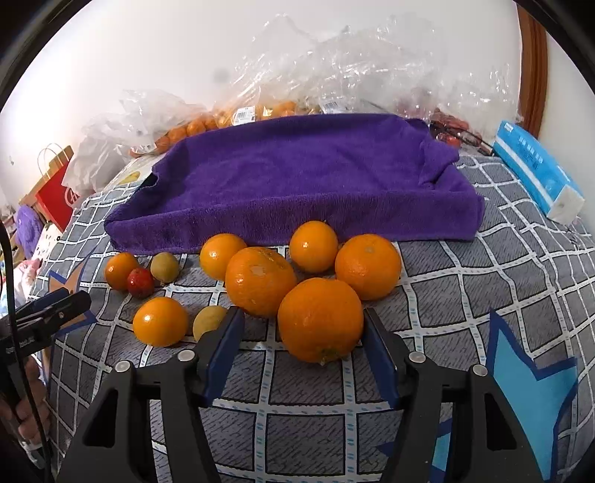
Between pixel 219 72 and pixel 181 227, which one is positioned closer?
pixel 181 227

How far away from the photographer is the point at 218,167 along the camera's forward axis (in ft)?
0.874

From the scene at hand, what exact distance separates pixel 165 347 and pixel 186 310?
0.101 feet

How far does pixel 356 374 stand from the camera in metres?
0.103

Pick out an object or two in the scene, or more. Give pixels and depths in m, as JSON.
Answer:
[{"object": "purple towel", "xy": [298, 175], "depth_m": 0.225}]

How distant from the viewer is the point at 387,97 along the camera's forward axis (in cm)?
27.4

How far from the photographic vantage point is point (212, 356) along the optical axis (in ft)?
0.239

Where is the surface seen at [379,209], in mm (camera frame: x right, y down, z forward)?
(52, -30, 146)

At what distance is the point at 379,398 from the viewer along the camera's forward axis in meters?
0.092

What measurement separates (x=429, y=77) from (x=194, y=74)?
0.474m

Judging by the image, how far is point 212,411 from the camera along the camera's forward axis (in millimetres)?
93

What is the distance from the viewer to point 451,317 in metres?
0.114

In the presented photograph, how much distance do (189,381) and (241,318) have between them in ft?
0.159

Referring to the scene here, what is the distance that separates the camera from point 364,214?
149 mm

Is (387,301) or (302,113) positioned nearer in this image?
(387,301)

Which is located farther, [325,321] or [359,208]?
[359,208]

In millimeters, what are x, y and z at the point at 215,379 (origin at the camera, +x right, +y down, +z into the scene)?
(-30, 44, 67)

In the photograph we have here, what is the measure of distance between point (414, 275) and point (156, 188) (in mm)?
267
